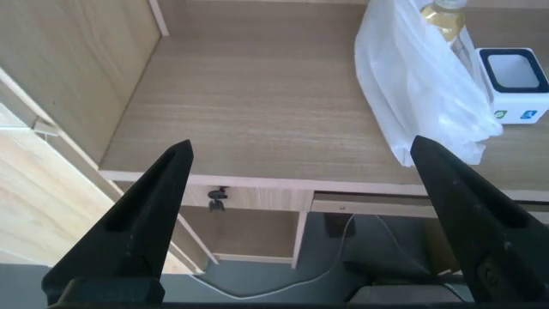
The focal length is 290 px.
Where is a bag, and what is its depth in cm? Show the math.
Position in the image: (421, 86)
Opposite edges: (371, 107), (462, 64)
Size in the image = √((462 − 371)² + (107 − 64)²) = 101 px
True size ≈ 12.8 cm
Depth = focal length × true size ÷ size in the image = 290 × 12.8 ÷ 101 = 36.8 cm
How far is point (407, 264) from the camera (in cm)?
96.2
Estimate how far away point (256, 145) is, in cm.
41.0
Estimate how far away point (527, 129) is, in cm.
43.1
